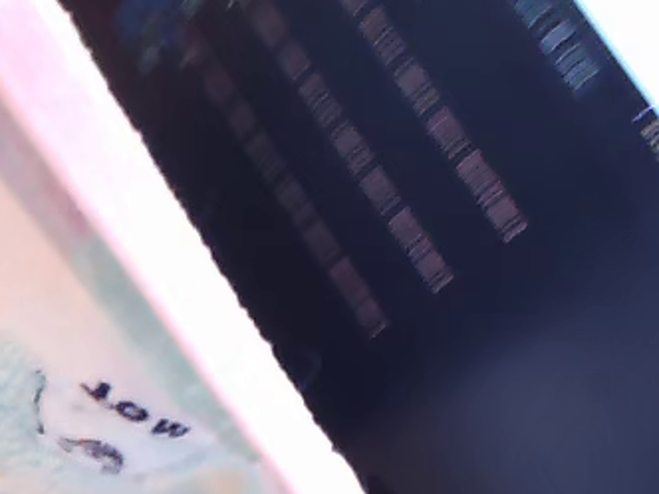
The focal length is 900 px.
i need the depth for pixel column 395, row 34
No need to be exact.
About 11 inches
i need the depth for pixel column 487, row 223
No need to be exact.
About 11 inches
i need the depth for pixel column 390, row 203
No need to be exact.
About 12 inches
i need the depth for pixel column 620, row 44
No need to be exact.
About 10 inches
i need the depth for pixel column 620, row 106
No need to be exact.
About 10 inches
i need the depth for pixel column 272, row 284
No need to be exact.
About 13 inches
